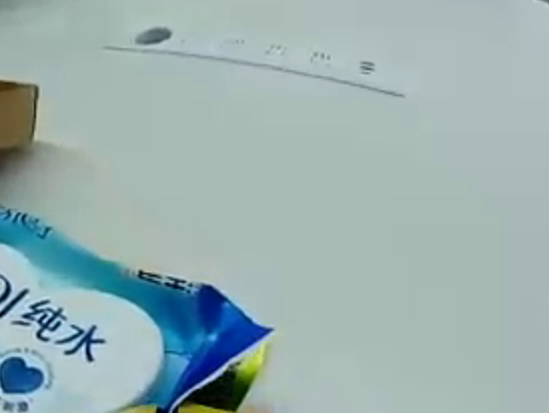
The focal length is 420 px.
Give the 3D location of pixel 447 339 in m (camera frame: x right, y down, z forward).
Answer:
(0.089, 0.063, 0.191)

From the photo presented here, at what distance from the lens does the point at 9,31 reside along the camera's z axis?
433mm

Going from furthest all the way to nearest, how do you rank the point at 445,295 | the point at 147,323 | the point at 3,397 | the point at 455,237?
1. the point at 455,237
2. the point at 445,295
3. the point at 147,323
4. the point at 3,397

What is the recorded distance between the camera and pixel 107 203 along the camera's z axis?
23.5cm

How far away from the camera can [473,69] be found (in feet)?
1.284

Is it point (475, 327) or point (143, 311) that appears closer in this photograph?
point (143, 311)

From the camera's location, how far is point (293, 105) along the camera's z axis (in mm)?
314

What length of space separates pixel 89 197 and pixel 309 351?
0.156m

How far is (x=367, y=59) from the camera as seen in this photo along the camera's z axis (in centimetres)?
37.6

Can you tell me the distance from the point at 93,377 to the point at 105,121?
0.720 feet

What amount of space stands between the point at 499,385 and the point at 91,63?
0.403 metres

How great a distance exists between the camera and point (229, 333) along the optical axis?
13.7cm

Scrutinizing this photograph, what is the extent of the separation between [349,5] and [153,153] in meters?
0.353

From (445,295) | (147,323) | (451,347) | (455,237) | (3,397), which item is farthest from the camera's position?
(455,237)

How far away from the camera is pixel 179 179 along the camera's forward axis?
0.252 metres

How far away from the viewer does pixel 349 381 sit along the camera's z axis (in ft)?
0.572

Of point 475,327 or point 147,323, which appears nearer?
point 147,323

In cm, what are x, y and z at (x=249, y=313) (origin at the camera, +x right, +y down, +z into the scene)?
(-1.1, 5.0, 19.4)

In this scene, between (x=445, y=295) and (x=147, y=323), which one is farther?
(x=445, y=295)

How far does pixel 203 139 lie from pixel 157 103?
2.37 inches

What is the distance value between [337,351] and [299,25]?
1.149 feet

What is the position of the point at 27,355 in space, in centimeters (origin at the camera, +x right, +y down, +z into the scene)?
(-8.3, 5.3, 12.1)

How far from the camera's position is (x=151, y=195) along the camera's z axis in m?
0.241
